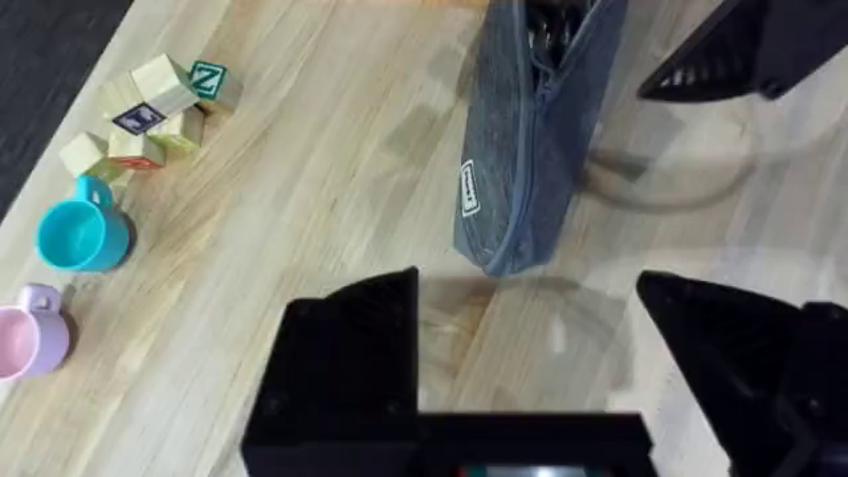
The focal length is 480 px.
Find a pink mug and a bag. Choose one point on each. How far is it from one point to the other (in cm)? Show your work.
Pink mug: at (32, 330), depth ≈ 36.6 cm
Bag: at (522, 146), depth ≈ 29.1 cm
Difference in the image plane ≈ 37.7 cm
Depth difference = 36.6 - 29.1 = 7.5 cm
Distance = √(difference in the image plane² + depth difference²) = √(37.7² + 7.5²) = 38.4 cm
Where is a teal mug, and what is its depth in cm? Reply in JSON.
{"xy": [81, 237], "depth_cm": 39.4}
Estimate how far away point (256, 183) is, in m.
0.401
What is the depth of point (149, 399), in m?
0.378
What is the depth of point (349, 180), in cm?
39.4
